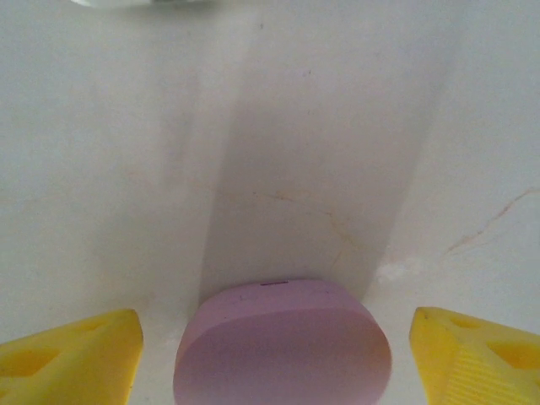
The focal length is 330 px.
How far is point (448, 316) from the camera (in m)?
0.08
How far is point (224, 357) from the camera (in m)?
0.08
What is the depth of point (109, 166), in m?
0.09
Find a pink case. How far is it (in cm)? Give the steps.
Pixel: (299, 342)
Edge pixels: (181, 342), (386, 342)
Size in the image = 386 − 181 = 205 px
Physical size ≈ 5.5 cm
Distance = focal length × physical size ÷ size in the image = 330 × 5.5 ÷ 205 = 8.9 cm
